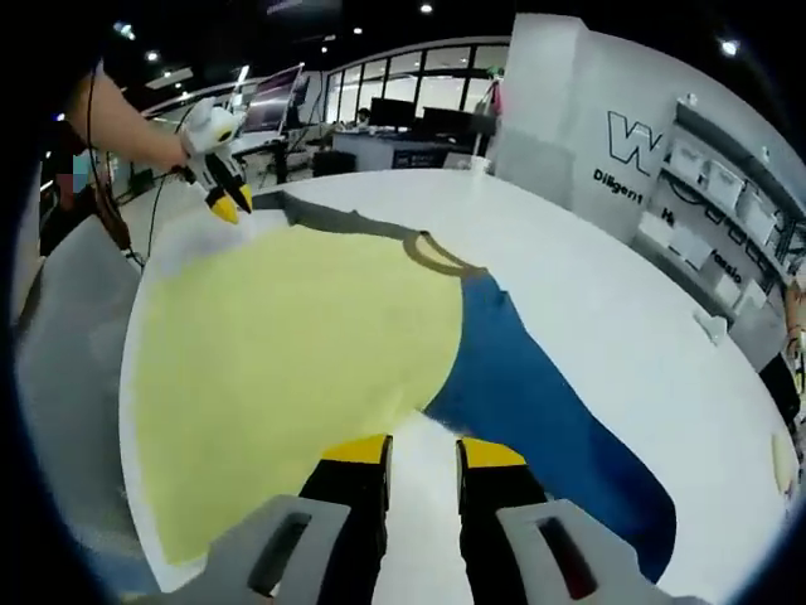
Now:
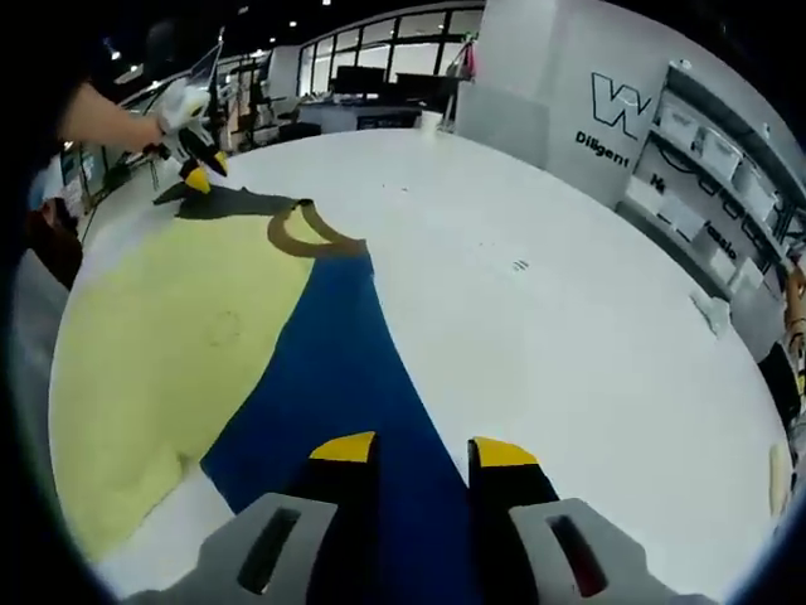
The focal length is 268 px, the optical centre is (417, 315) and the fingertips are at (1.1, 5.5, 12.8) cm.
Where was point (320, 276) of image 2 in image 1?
[469, 291]
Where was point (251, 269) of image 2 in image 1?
[408, 278]
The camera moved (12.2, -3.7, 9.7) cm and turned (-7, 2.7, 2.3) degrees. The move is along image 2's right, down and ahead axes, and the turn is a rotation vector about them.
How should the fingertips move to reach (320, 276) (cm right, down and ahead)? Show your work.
Same point in image 1: (469, 291)
Lens distortion: small
With the camera's turn undone = (469, 291) rotated by (7, -2.7, -2.3) degrees = (455, 256)
Disparity in x = 455 − 320 = 135 px
Pixels from centre = 455 − 417 = 38 px
Depth = (focal length × move right − pixels from centre × move ahead) / disparity = (268 × 12.2 − 38 × 9.7) / 135 = (3269.6 − 368.6) / 135 = 2901 / 135 = 21.5 cm
Right of the camera ≈ -8.3 cm
Down from the camera ≈ -3.3 cm
Offset = (right, down, depth) − fingertips = (-8.3, -3.3, 21.5) − (1.1, 5.5, 12.8) = (-9.4, -8.8, 8.7) cm
Would the fingertips close on that exact spot? no
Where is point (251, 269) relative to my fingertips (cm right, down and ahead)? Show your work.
Same point in image 1: (408, 278)
Lens distortion: too large to triangulate
Depth by eye ≈ 20.4 cm
Right of the camera ≈ -15.0 cm
Down from the camera ≈ -4.2 cm
Offset = (right, down, depth) − fingertips = (-15.0, -4.2, 20.4) − (1.1, 5.5, 12.8) = (-16.1, -9.7, 7.6) cm
Would the fingertips close on that exact spot? no
